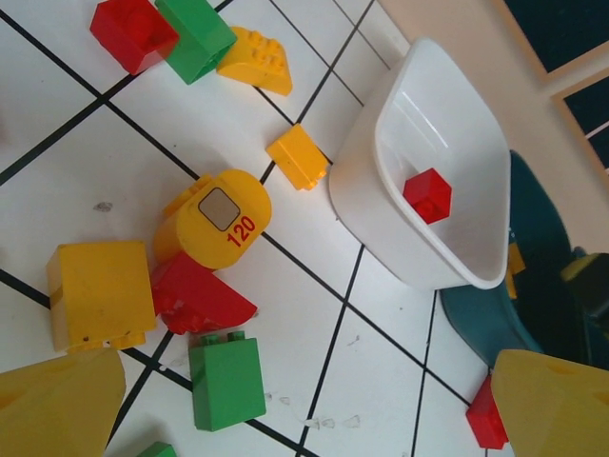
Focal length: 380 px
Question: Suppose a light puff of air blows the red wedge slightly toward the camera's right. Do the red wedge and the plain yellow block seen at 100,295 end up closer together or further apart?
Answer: Further apart.

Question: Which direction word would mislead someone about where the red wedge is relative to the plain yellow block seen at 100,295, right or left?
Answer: Left.

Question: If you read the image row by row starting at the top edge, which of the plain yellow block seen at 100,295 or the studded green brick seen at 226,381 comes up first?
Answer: The plain yellow block.

